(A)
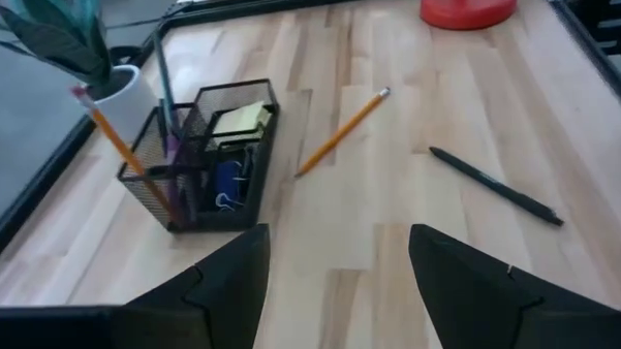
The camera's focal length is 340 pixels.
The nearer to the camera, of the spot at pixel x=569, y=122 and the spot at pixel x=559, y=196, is the spot at pixel x=559, y=196.
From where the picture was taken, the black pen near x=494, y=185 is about 0.342 meters away.
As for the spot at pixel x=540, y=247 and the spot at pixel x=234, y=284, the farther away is the spot at pixel x=540, y=247.
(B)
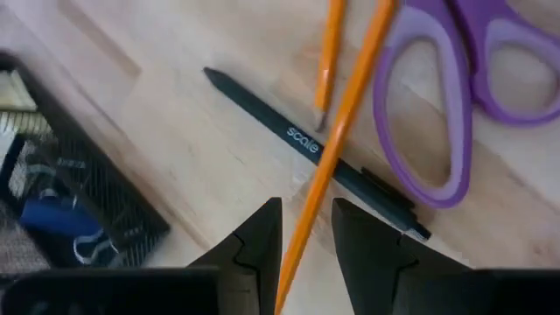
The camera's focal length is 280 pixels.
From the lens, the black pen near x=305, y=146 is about 0.142 meters away.
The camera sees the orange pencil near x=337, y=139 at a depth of 0.131 meters.
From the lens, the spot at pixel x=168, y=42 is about 0.176 meters away.
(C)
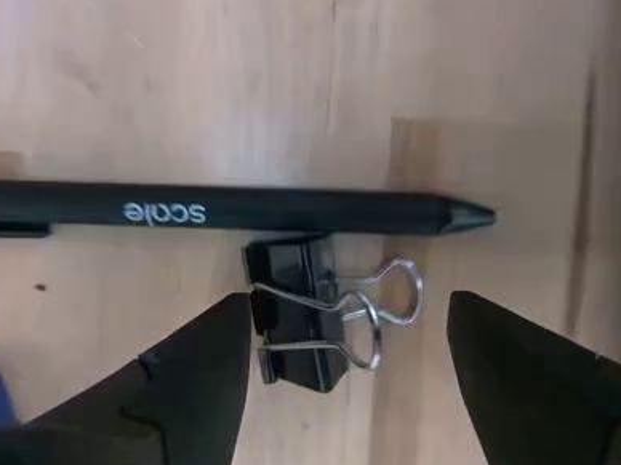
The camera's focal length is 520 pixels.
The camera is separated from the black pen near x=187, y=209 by 0.114 meters.
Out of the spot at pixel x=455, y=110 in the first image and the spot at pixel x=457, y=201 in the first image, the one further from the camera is the spot at pixel x=455, y=110 in the first image.
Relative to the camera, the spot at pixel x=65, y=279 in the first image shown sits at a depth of 0.350 meters.
